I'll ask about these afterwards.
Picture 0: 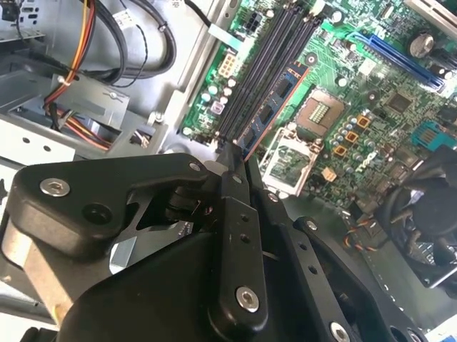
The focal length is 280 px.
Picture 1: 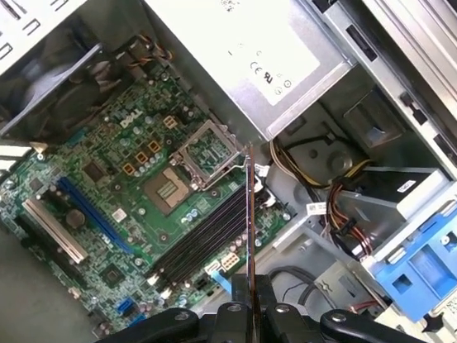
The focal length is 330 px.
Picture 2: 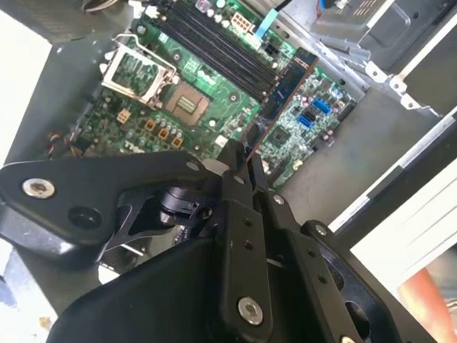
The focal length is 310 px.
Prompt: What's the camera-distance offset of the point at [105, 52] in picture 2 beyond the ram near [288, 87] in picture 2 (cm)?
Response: 15.7 centimeters.

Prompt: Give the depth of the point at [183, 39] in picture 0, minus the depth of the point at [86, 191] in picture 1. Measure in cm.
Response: -9.3 centimeters.

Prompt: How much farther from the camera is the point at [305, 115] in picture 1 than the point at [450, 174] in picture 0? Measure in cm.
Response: 13.8 centimeters.

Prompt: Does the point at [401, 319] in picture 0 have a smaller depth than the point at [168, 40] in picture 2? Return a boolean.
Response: True

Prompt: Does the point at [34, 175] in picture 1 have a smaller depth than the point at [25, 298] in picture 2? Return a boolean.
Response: False

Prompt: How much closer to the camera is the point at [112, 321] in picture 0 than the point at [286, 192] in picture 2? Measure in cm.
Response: 33.6 centimeters.

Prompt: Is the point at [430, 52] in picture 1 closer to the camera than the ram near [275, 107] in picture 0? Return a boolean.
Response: False

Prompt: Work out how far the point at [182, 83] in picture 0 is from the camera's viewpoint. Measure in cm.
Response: 28.4 centimeters.

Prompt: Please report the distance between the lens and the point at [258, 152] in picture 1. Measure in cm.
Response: 37.6 centimeters.

